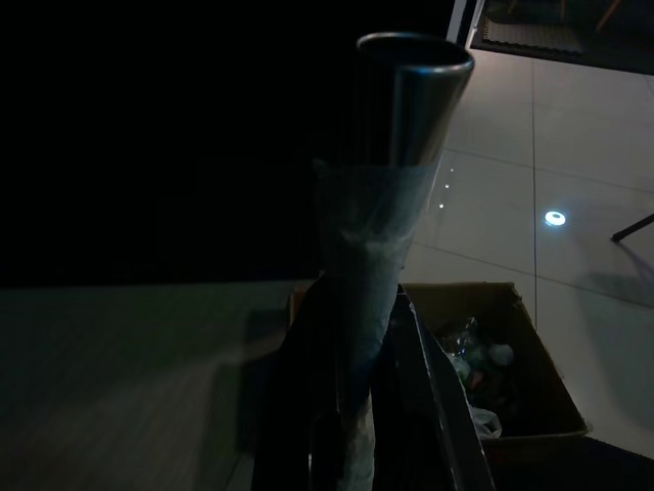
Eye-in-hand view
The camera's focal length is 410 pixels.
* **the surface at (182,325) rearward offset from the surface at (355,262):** 84cm
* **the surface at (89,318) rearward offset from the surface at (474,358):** 13cm
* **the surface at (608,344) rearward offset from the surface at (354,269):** 85cm
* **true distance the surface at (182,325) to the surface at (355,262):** 92cm
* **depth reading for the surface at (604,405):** 82cm
